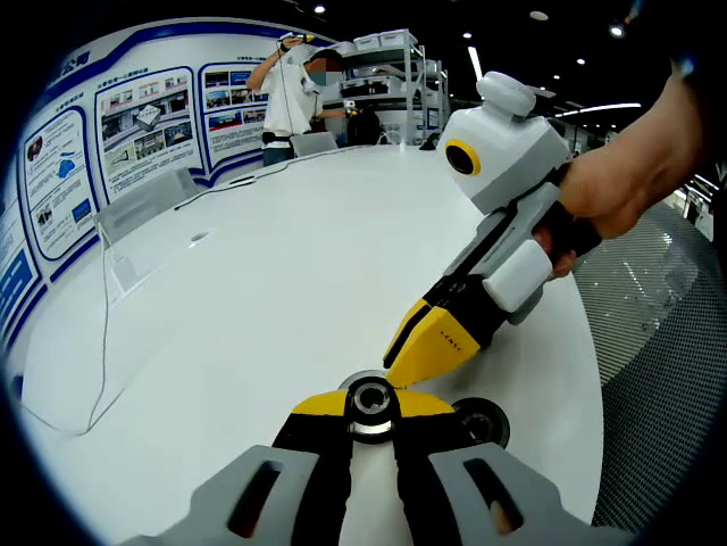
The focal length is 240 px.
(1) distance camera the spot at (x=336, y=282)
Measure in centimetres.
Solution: 23.9 cm.
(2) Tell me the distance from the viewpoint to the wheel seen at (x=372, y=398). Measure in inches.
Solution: 5.0 in.
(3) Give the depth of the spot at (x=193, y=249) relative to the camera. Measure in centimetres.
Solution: 33.5 cm.
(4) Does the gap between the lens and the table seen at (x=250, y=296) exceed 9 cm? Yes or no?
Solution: Yes.
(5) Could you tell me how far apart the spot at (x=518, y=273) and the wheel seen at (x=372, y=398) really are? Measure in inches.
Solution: 4.0 in.
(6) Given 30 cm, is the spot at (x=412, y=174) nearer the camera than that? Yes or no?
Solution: No.
